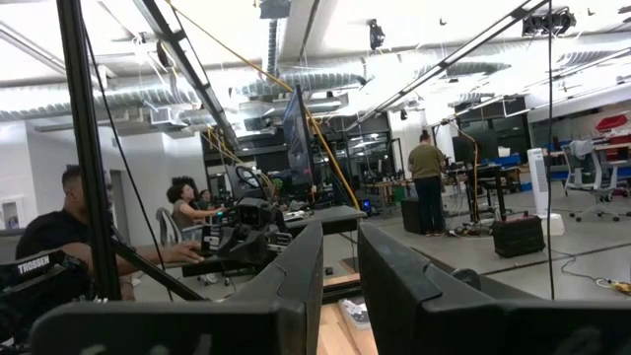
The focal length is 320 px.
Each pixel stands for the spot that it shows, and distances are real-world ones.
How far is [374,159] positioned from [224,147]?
8.145 feet

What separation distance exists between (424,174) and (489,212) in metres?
1.129

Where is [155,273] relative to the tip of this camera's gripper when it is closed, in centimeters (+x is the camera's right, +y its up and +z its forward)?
(-36.3, -19.2, 60.0)

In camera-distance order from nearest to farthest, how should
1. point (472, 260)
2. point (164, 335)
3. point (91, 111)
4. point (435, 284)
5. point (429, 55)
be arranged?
point (164, 335) → point (435, 284) → point (91, 111) → point (472, 260) → point (429, 55)

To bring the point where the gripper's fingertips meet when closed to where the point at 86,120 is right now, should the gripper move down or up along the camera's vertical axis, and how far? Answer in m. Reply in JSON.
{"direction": "up", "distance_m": 0.144}

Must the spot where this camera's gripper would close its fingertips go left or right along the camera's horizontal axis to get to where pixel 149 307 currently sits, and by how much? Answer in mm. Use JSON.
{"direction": "left", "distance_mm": 29}

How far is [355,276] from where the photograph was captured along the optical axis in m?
0.896

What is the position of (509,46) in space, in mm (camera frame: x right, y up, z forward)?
(2826, 1905, 4546)

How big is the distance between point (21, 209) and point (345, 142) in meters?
4.499

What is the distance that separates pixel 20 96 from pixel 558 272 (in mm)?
5834

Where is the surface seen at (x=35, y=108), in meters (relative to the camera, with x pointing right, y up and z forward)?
(-3.301, 0.835, 3.751)

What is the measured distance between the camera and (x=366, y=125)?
5.348 meters

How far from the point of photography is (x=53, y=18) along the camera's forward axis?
296.0 centimetres

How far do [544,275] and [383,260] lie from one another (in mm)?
3210

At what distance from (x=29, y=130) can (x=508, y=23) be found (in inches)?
219.05

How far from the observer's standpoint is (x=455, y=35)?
4.097m

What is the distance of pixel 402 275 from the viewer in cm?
7.2

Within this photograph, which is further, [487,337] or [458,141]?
[458,141]

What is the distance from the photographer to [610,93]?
5012 mm

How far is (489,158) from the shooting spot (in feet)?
14.400

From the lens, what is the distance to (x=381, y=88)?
15.356 ft

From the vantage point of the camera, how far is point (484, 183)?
13.532 feet

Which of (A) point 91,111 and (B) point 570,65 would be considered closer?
(A) point 91,111

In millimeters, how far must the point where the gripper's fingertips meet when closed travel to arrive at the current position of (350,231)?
1133

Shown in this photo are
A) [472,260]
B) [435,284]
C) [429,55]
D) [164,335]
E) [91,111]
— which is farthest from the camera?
[429,55]

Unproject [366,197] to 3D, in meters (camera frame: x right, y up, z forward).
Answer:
(0.898, -0.311, 5.386)

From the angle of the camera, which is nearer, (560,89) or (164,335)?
(164,335)
